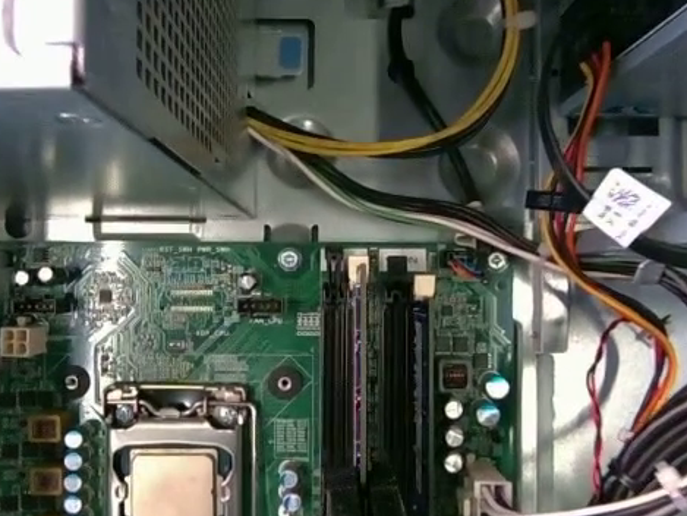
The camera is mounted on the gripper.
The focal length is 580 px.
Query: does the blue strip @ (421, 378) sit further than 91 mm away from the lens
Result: Yes.
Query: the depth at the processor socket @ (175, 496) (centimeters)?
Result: ~19.3 cm.
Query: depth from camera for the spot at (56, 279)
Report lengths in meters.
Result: ~0.195 m.
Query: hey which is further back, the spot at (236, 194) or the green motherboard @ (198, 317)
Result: The green motherboard @ (198, 317).
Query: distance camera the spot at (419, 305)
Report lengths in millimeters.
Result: ~190 mm.
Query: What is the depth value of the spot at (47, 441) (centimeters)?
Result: ~19.7 cm.
